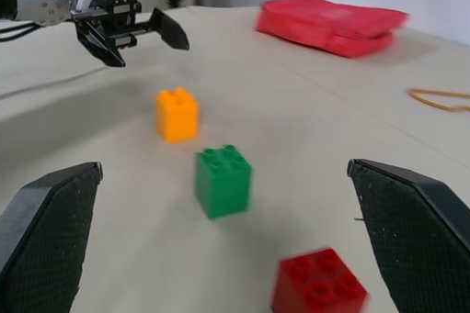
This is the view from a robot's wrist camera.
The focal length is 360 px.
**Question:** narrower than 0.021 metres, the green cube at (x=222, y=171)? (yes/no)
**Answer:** No

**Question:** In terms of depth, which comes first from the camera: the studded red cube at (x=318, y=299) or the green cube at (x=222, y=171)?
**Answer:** It's the studded red cube.

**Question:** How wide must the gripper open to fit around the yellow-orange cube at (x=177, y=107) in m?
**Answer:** I'd put it at 0.039 metres.

